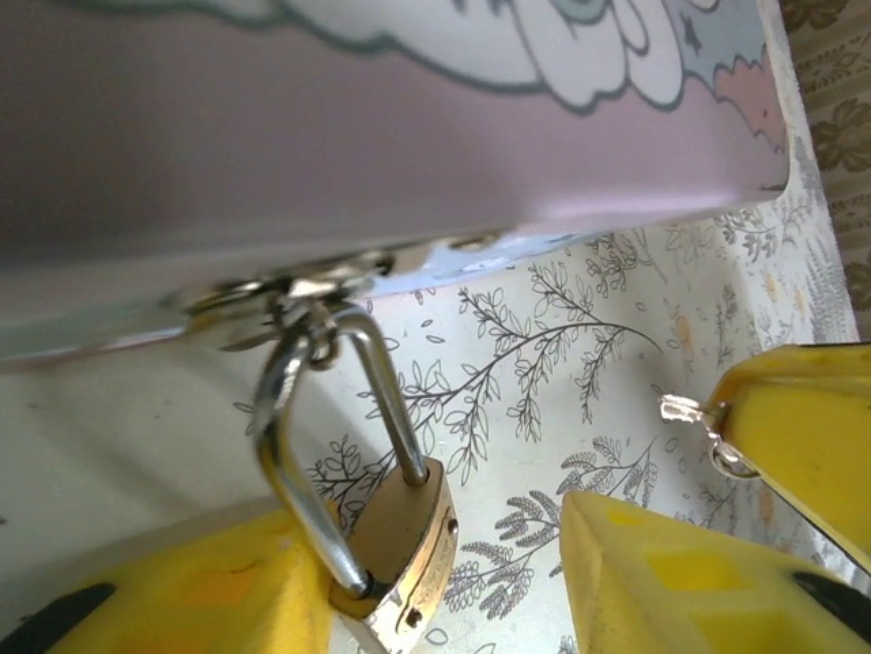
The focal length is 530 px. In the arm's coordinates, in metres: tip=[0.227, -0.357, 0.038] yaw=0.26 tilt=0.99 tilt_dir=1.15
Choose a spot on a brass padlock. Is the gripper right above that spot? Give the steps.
Brass padlock: at (391, 568)
Where the gripper would land: (448, 521)
Gap right in the picture ≈ -0.013 m
Gap up in the picture ≈ -0.006 m
Picture right, in the arm's axes = (cos(yaw), sin(yaw)) = (cos(0.26), sin(0.26)) = (0.966, 0.257)
Picture up, in the arm's axes = (-sin(yaw), cos(yaw)) = (-0.257, 0.966)
Move = gap right * picture right + gap up * picture up = -0.013 * (0.966, 0.257) + (-0.006) * (-0.257, 0.966) = (-0.011, -0.009) m
Goal = tip + move = (0.227, -0.357) + (-0.011, -0.009) = (0.216, -0.366) m
Distance to move = sqrt((-0.011)^2 + (-0.009)^2) = 0.014 m
Lined up (within 0.02 m)? 0.014 < 0.02, so yes
